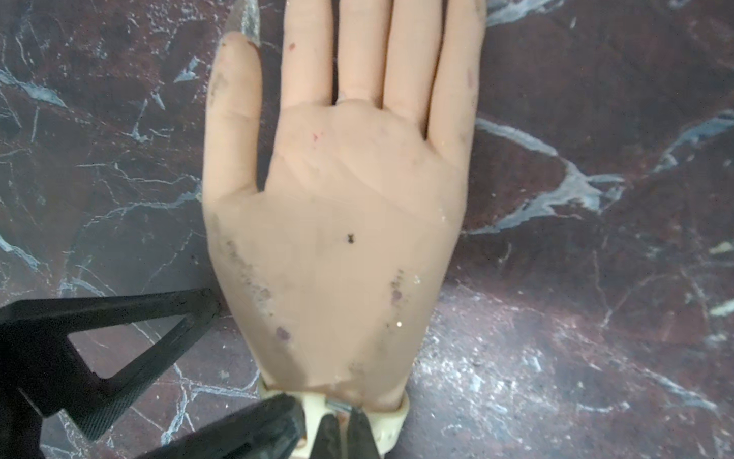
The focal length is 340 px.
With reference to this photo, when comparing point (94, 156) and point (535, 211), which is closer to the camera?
point (535, 211)

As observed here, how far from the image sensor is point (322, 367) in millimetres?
105

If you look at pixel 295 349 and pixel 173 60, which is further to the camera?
pixel 173 60

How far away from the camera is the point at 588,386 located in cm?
13.1

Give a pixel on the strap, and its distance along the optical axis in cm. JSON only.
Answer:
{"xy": [389, 426], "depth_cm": 11.1}

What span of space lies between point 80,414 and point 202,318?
0.061 m

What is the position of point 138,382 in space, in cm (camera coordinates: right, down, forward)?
(-10.8, 6.7, 15.3)

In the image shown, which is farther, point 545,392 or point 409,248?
point 545,392

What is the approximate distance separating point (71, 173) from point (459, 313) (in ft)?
0.726

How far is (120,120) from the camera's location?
169 mm

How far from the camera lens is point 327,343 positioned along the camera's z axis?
10.5cm

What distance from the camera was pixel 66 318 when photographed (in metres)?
0.128

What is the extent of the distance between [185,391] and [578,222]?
20.9 cm

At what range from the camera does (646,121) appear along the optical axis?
0.373 feet

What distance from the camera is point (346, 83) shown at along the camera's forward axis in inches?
4.45

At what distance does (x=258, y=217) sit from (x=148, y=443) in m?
0.196

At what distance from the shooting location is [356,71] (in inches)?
4.43

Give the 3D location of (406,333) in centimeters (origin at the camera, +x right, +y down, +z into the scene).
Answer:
(1.2, 3.0, 10.8)
